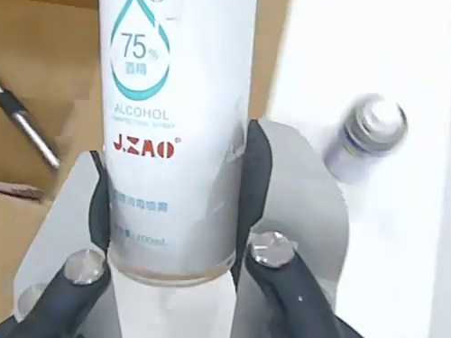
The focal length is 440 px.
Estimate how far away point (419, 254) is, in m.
0.377
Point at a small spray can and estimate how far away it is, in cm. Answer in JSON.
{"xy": [374, 124], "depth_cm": 30.6}
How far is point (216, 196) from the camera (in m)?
0.112
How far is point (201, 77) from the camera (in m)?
0.099
